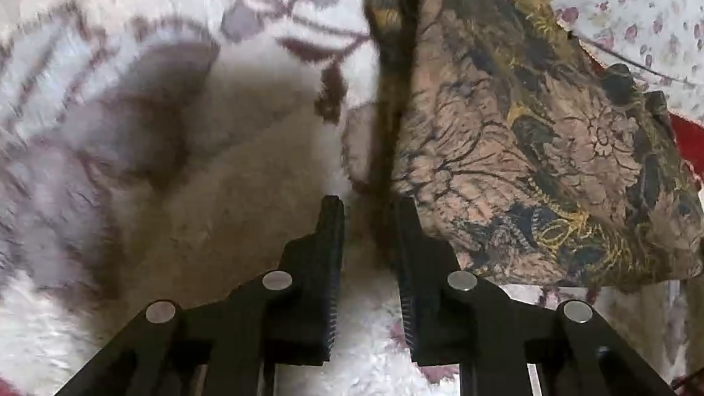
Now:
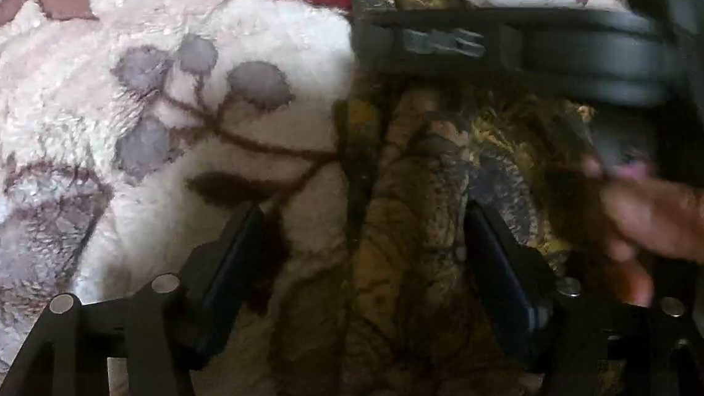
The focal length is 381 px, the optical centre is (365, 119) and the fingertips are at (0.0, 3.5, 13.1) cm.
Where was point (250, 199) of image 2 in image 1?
[317, 57]
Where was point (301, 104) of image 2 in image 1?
[342, 4]
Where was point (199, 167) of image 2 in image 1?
[282, 34]
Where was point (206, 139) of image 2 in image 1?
[283, 19]
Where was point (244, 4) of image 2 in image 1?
out of view
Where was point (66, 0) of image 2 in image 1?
out of view
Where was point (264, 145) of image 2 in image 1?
[322, 25]
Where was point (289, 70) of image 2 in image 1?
out of view
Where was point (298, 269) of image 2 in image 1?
[353, 101]
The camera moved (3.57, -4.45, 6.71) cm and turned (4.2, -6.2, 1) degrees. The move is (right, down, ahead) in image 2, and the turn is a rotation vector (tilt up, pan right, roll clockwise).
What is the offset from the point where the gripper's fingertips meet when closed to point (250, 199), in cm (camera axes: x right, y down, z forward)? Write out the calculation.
Match in image 1: (317, 57)
Lens distortion: small
With the camera's turn undone = (317, 57) rotated by (-4.2, 6.2, -1) degrees = (358, 86)
Parallax in y = 86 - 199 = -113 px
Pixels from centre = 86 - 119 = -33 px
Depth = (focal length * move down - pixels from centre * move ahead) / parallax = (381 * (-4.45) - (-33) * 6.71) / (-113) = (-1695.45 - (-221.43)) / (-113) = -1474.02 / (-113) = 13.0 cm
Right of the camera: about -4.2 cm
Down from the camera: about 2.9 cm
Offset = (right, down, depth) - fingertips = (-4.2, 2.9, 13.0) - (0.0, 3.5, 13.1) = (-4.2, -0.6, -0.1) cm
Would closing now pinch that exact spot? maybe
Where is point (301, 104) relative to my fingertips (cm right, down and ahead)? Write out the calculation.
Match in image 1: (342, 4)
Lens distortion: small
With the camera's turn undone = (342, 4) rotated by (-4.2, 6.2, -1) degrees = (382, 34)
Parallax in x = 382 - 301 = 81 px
Pixels from centre = 382 - 365 = 17 px
Depth = (focal length * move right - pixels from centre * move ahead) / parallax = (381 * 3.57 - 17 * 6.71) / 81 = (1360.17 - 114.07) / 81 = 1246.1 / 81 = 15.4 cm
Right of the camera = (x - centre x) * depth / focal length = (301 - 365) * 15.4 / 381 = -2.6 cm
Down from the camera = (y - centre y) * depth / focal length = (104 - 119) * 15.4 / 381 = -0.6 cm
Offset = (right, down, depth) - fingertips = (-2.6, -0.6, 15.4) - (0.0, 3.5, 13.1) = (-2.6, -4.1, 2.3) cm
Would closing now pinch that exact spot? no
